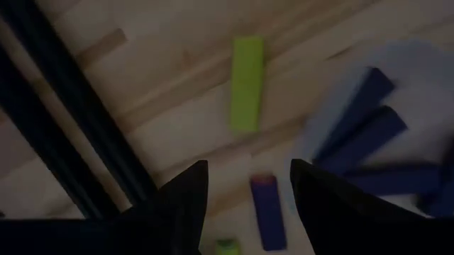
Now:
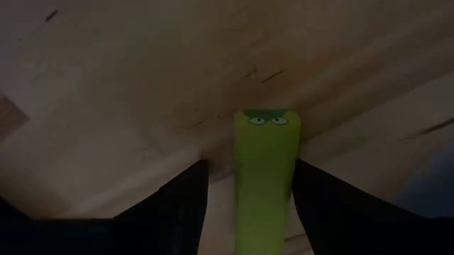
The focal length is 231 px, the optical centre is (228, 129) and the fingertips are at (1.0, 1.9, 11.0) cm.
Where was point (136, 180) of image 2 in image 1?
[175, 81]
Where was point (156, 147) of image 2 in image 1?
[188, 58]
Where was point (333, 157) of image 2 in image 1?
[282, 72]
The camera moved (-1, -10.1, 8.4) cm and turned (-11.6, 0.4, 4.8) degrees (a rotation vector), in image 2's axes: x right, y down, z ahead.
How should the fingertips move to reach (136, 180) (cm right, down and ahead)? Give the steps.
Match in image 1: (175, 81)
Lens distortion: small
With the camera's turn undone = (175, 81) rotated by (11.6, -0.4, -4.8) degrees = (164, 34)
Disparity in y = 34 − 180 = -146 px
Pixels from centre = 34 − 129 = -95 px
Depth = (focal length × move down − pixels from centre × move ahead) / disparity = (231 × (-10.1) − (-95) × 8.4) / (-146) = (-2333.1 − (-798)) / (-146) = -1535.1 / (-146) = 10.5 cm
Right of the camera = (x − centre x) × depth / focal length = (136 − 228) × 10.5 / 231 = -4.2 cm
Down from the camera = (y − centre y) × depth / focal length = (180 − 129) × 10.5 / 231 = 2.3 cm
Offset = (right, down, depth) − fingertips = (-4.2, 2.3, 10.5) − (1.0, 1.9, 11.0) = (-5.2, 0.4, -0.5) cm
Between the fingers? no
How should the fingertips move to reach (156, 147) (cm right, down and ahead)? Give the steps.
Match in image 1: (188, 58)
Lens distortion: small
With the camera's turn undone = (188, 58) rotated by (11.6, -0.4, -4.8) degrees = (174, 7)
Disparity in y = 7 − 147 = -140 px
Pixels from centre = 7 − 129 = -122 px
Depth = (focal length × move down − pixels from centre × move ahead) / disparity = (231 × (-10.1) − (-122) × 8.4) / (-140) = (-2333.1 − (-1024.8)) / (-140) = -1308.3 / (-140) = 9.3 cm
Right of the camera = (x − centre x) × depth / focal length = (156 − 228) × 9.3 / 231 = -2.9 cm
Down from the camera = (y − centre y) × depth / focal length = (147 − 129) × 9.3 / 231 = 0.7 cm
Offset = (right, down, depth) − fingertips = (-2.9, 0.7, 9.3) − (1.0, 1.9, 11.0) = (-3.9, -1.2, -1.7) cm
Between the fingers? maybe
